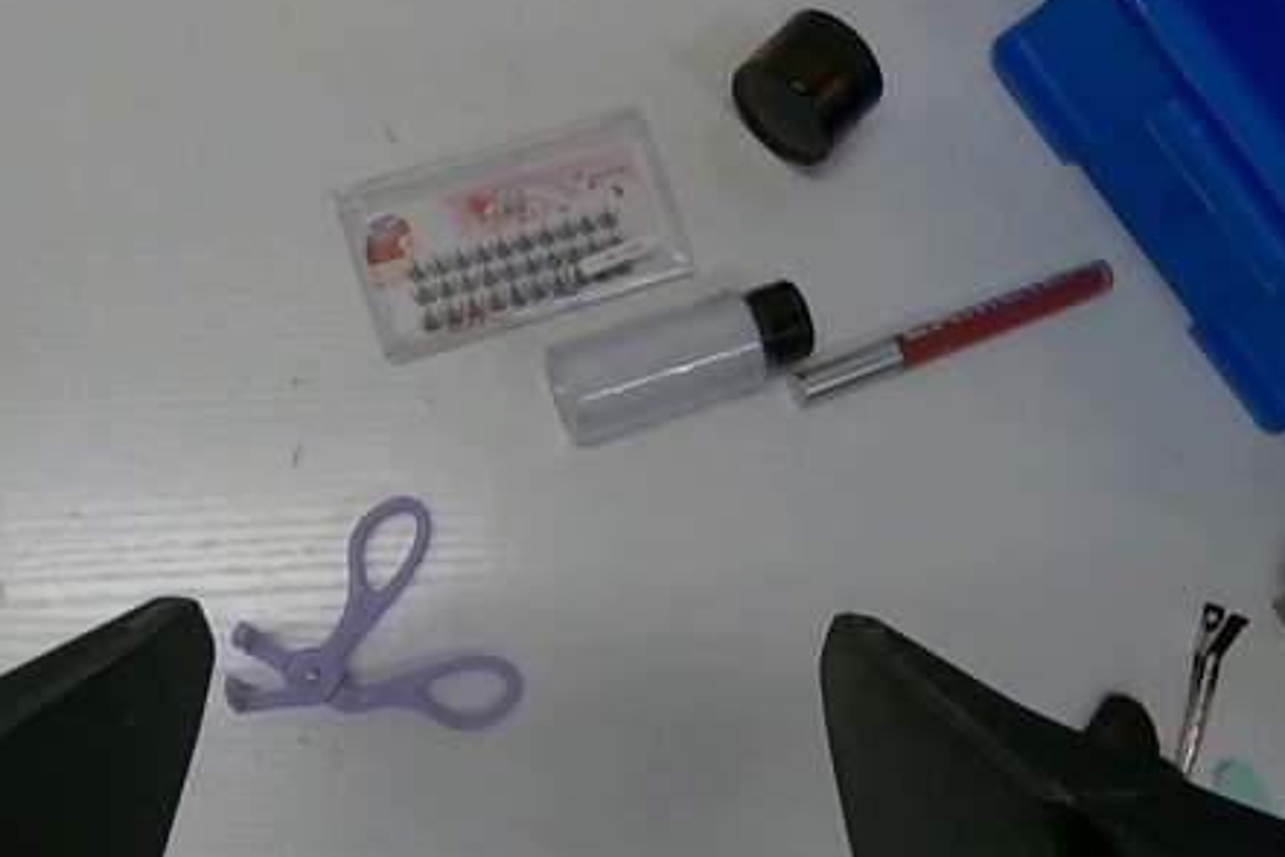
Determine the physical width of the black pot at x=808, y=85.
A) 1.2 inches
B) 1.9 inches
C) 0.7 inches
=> B
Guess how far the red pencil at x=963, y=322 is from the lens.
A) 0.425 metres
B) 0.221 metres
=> A
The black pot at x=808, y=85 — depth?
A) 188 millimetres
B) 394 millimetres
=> B
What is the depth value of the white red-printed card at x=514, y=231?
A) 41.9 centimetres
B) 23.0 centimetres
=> A
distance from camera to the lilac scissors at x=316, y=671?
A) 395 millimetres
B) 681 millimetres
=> A
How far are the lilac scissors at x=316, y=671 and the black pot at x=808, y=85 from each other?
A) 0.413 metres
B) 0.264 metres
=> B
